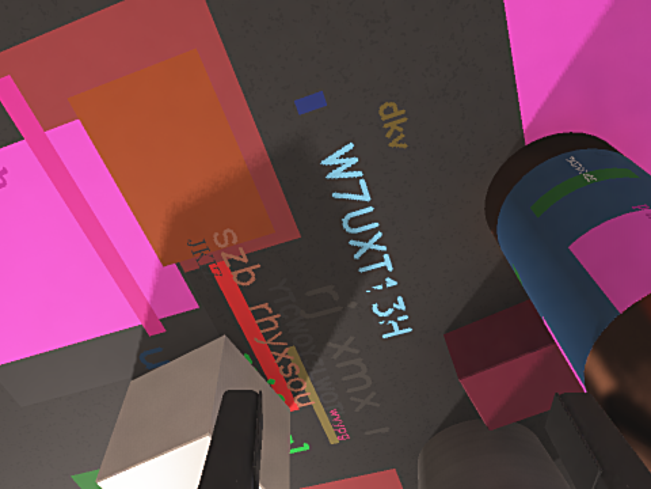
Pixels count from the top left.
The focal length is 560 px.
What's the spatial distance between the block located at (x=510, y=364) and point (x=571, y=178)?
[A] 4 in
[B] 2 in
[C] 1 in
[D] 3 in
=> D
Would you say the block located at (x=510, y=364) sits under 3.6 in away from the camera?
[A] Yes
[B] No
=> B
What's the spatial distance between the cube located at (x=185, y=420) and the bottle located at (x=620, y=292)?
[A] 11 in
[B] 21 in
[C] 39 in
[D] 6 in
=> D
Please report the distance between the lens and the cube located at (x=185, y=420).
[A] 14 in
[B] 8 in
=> B
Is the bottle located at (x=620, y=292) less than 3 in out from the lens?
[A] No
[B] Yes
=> A
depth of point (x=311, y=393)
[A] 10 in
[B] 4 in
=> A
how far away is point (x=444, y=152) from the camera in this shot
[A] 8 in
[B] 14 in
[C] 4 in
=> A
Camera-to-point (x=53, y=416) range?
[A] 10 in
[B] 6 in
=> A
